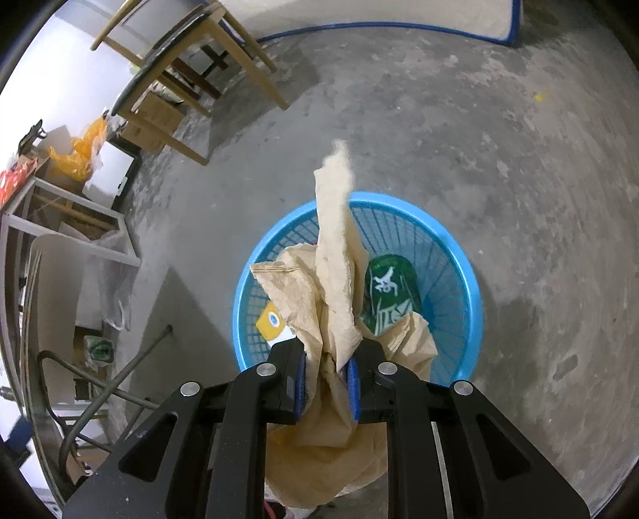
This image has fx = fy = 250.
The distance from the camera to the blue basket at column 456, row 250 is 18.1 centimetres.
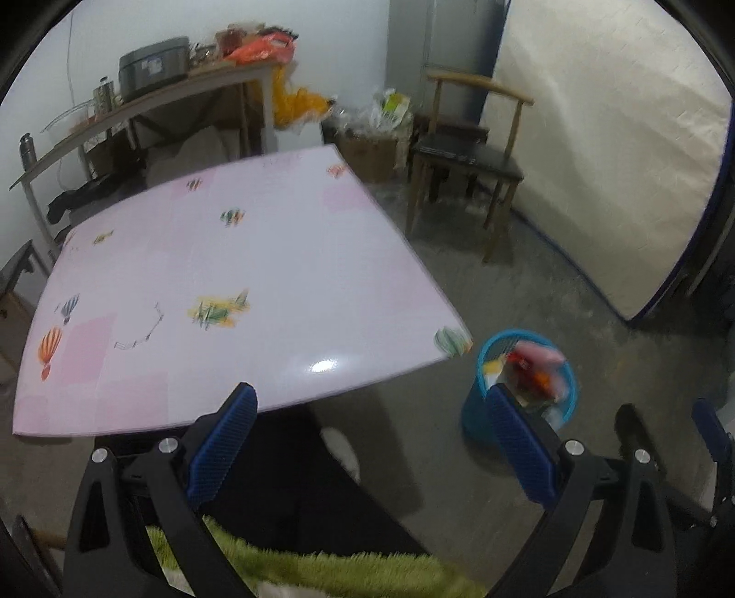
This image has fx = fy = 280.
The distance from the camera to the spot at pixel column 258, row 368 is 21.0 centimetres.
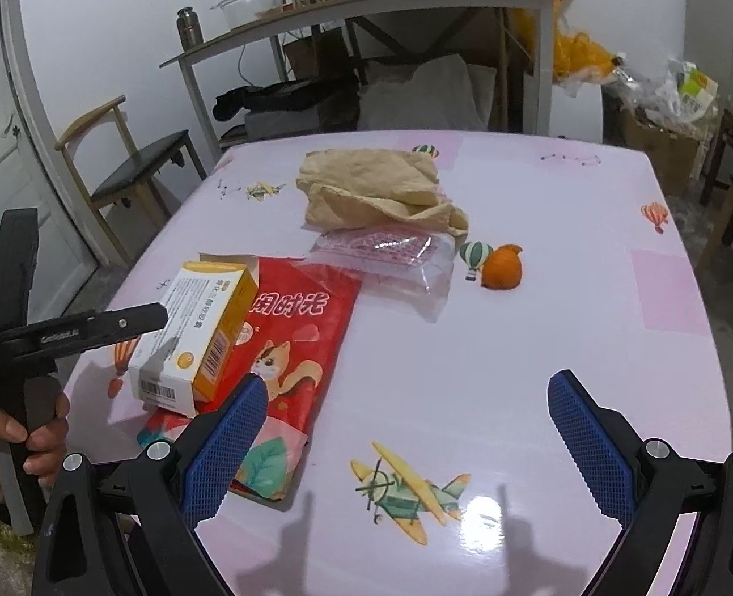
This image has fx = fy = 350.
The distance from the camera to the tan cloth at column 372, row 186 is 28.5 centimetres.
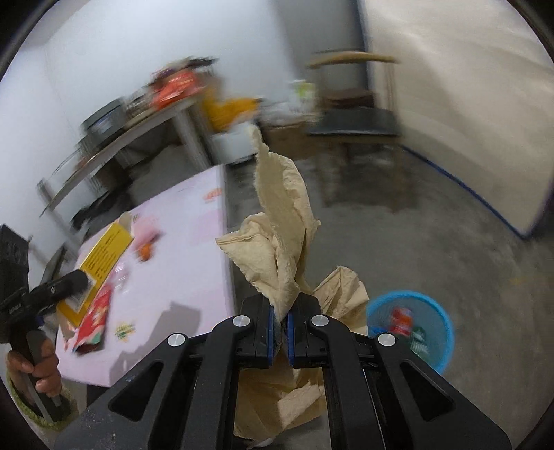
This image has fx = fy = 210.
The distance from the camera to the blue trash basket at column 409, row 325 is 41.3 centimetres.
